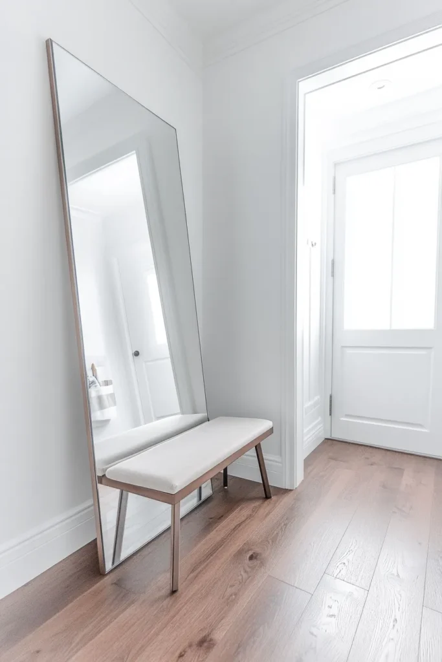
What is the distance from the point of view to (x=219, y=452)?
1.49 meters

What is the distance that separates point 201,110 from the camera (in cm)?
231

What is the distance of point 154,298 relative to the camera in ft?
5.86

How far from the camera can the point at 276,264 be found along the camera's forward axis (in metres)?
2.05

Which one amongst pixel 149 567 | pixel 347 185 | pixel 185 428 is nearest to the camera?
pixel 149 567

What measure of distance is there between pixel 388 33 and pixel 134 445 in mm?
2162

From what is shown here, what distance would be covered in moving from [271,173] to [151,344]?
1134 millimetres

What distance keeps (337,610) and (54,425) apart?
1143 millimetres

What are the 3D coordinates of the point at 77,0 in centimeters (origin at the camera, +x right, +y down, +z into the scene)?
(-57, -131, 151)

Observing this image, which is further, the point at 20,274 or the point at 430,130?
the point at 430,130

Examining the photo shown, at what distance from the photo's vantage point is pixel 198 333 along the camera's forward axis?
2.11m

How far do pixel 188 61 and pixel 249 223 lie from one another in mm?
1001

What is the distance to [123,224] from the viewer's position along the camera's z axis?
1645 mm

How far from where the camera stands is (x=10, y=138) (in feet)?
4.19

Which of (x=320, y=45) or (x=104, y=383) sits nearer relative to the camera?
(x=104, y=383)

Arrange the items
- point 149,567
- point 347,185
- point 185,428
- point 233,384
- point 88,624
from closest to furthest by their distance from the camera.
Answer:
point 88,624 → point 149,567 → point 185,428 → point 233,384 → point 347,185

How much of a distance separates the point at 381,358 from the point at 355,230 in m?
0.93

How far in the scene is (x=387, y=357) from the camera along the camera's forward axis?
8.57ft

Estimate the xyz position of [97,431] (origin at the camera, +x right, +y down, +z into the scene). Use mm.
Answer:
(-463, 377, 1417)

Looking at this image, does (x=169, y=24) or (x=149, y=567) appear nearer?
(x=149, y=567)

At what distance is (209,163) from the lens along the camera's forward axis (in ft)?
7.50

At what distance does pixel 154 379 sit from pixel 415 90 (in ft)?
7.85

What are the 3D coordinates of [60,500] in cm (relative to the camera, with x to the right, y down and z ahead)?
(-61, 65, 144)
